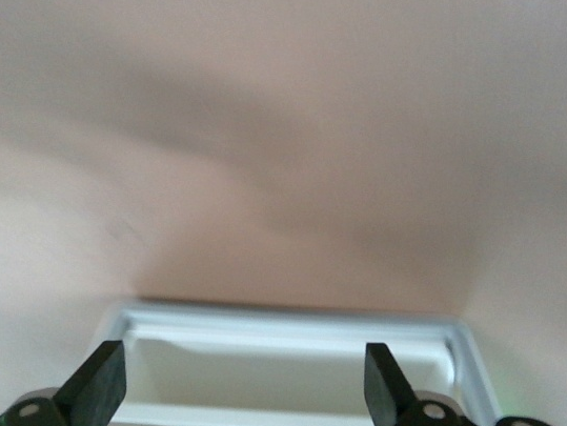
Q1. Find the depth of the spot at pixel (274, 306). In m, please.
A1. 0.338

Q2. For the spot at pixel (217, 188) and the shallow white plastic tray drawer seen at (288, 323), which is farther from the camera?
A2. shallow white plastic tray drawer seen at (288, 323)

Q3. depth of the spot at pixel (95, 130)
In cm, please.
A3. 24.0

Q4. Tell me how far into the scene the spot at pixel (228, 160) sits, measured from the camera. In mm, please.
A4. 248

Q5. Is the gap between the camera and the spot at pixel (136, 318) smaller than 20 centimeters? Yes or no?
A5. no

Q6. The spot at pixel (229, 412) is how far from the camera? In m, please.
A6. 0.288

